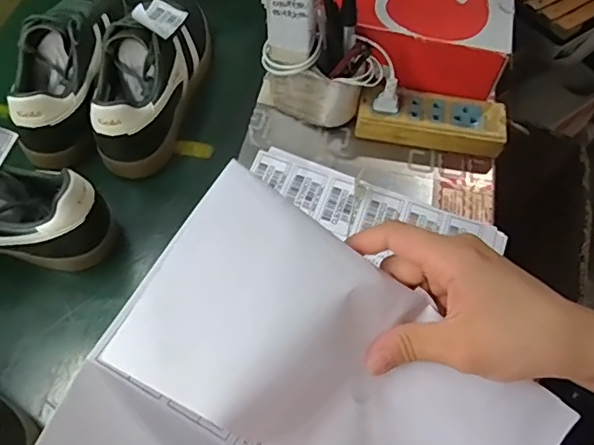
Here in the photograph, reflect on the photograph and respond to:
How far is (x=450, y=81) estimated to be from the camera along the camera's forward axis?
55.2 cm

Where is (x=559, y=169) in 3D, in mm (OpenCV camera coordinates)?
(439, -90, 864)

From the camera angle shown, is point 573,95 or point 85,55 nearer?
point 85,55

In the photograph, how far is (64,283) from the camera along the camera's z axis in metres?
0.52

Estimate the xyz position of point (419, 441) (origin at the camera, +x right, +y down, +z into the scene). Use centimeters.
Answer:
(7.0, 12.4, 30.8)

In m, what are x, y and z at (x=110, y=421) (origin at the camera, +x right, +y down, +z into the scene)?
(-0.081, 0.085, 0.235)

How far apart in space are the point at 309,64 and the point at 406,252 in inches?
11.36

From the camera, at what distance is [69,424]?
22.3 centimetres

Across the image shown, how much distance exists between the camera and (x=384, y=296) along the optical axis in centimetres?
29.8

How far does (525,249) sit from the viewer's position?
0.94 metres

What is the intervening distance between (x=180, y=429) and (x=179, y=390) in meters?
0.03

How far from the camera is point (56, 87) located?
22.72 inches

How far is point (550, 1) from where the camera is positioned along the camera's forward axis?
0.91m

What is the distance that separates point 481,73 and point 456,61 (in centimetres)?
2.9

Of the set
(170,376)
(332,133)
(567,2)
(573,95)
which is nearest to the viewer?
(170,376)

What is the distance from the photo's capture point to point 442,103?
549 millimetres

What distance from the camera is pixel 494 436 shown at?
31.2cm

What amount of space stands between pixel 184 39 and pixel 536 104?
102.3 cm

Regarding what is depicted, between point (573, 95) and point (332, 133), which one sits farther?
point (573, 95)

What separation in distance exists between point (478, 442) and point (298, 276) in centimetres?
14.7

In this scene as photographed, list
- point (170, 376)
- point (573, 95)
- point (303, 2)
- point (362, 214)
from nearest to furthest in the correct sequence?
point (170, 376), point (303, 2), point (362, 214), point (573, 95)

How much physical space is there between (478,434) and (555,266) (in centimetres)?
70.9
